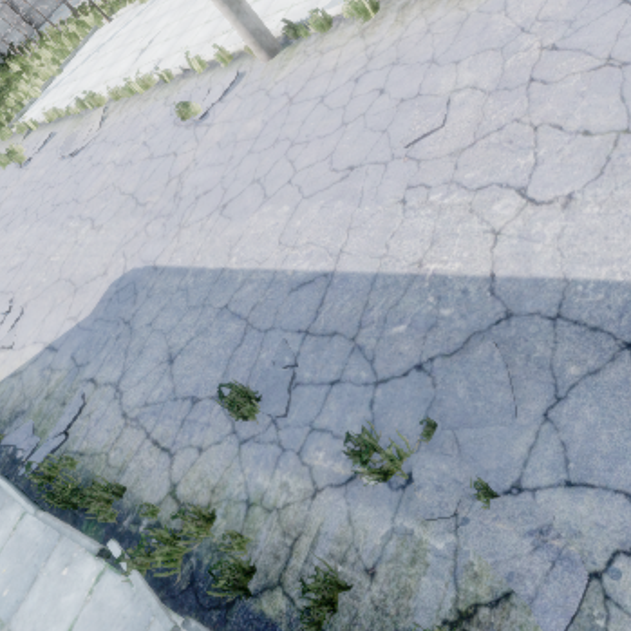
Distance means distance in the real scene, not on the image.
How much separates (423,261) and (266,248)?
2511mm

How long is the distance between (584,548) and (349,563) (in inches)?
67.2

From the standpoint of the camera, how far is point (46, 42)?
28.6 m

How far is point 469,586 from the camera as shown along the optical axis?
12.0ft

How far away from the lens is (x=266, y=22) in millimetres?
12343

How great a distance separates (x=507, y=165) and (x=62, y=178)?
1236 centimetres

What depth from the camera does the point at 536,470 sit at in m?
3.75

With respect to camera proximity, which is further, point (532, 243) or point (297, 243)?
point (297, 243)

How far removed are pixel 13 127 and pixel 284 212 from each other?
1722 cm

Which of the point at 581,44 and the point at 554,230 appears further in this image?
the point at 581,44

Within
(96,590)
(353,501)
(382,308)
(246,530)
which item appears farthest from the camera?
(96,590)

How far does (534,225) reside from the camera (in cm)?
487

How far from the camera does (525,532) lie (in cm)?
357

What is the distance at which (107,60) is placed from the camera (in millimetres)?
19708

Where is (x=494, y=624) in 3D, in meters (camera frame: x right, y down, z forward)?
(1.10, 1.86, 3.44)

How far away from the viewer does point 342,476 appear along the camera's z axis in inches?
187

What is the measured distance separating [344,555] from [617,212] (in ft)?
11.3

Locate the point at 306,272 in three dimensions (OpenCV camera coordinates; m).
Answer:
(-0.06, -0.50, 6.58)

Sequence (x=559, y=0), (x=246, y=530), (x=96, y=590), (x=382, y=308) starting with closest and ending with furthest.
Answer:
(x=246, y=530)
(x=382, y=308)
(x=96, y=590)
(x=559, y=0)

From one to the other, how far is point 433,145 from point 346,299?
2100 mm

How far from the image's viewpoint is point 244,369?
6.31 meters

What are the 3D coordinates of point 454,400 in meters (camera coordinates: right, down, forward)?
(1.10, 0.66, 4.41)

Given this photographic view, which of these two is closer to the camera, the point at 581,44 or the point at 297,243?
the point at 581,44
